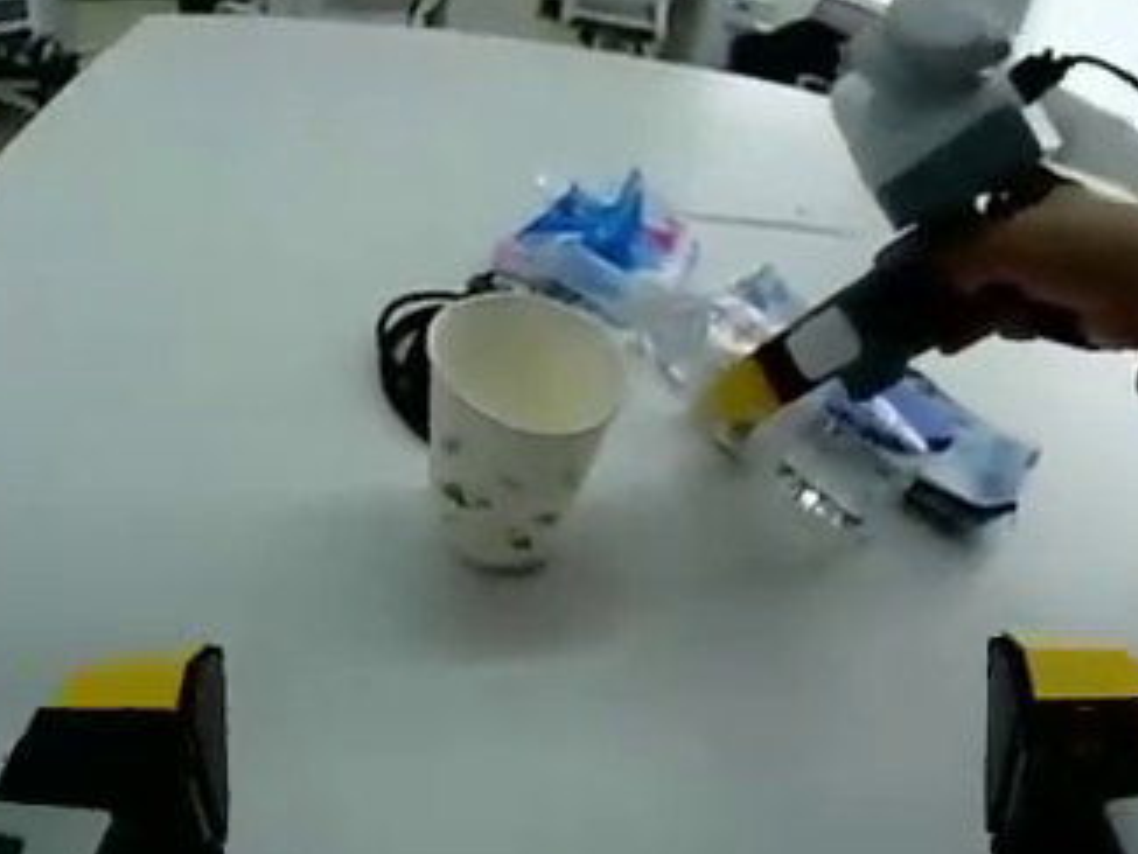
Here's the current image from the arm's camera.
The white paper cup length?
Along its longest axis, the white paper cup measures 9.8 centimetres.

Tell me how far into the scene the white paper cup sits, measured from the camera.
From where the picture was taken, the white paper cup is about 26.0 centimetres away.

